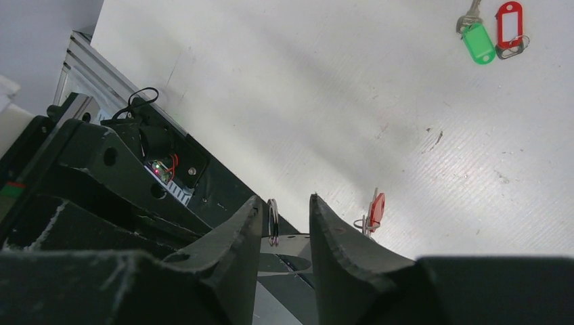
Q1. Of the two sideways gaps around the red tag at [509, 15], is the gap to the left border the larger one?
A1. yes

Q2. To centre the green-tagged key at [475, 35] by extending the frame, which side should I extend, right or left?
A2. right

